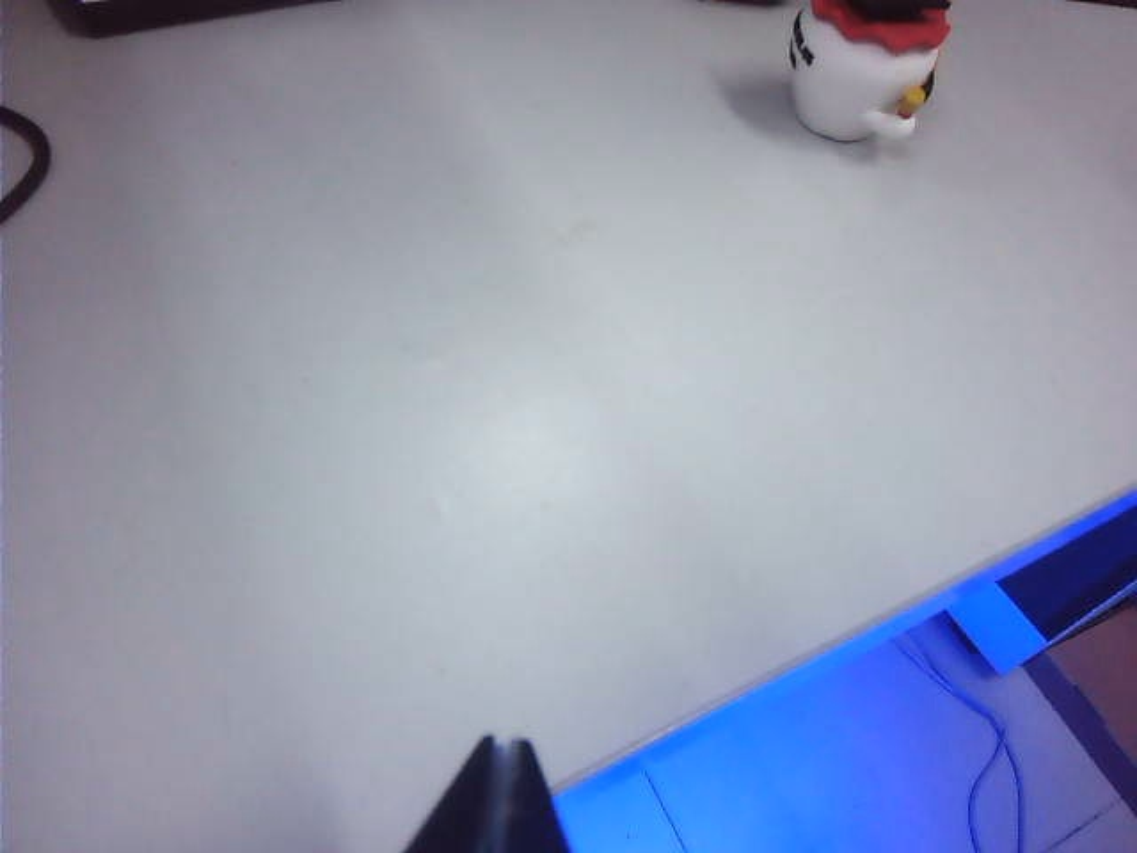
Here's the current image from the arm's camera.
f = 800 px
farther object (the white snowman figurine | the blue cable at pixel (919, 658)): blue cable
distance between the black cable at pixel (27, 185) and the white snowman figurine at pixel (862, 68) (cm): 27
